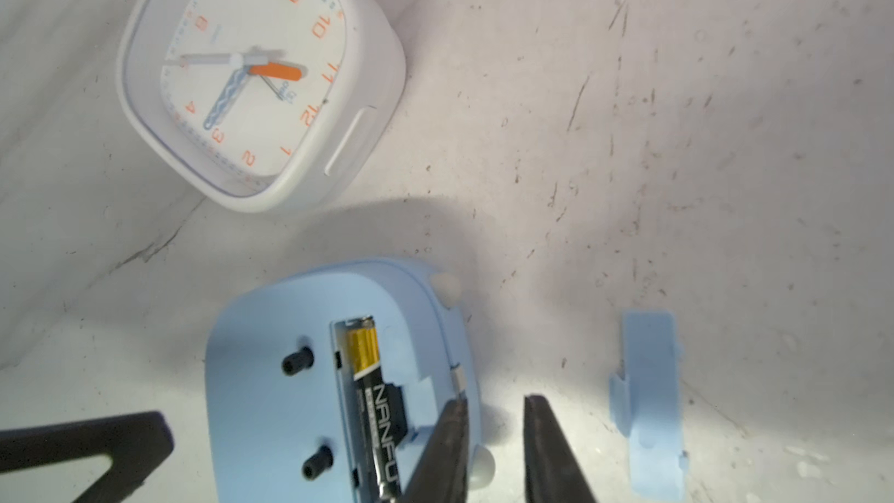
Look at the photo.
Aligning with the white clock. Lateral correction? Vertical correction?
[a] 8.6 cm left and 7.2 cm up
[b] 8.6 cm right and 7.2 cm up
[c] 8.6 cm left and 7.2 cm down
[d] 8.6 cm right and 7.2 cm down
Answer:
a
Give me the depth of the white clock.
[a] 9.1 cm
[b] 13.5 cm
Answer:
b
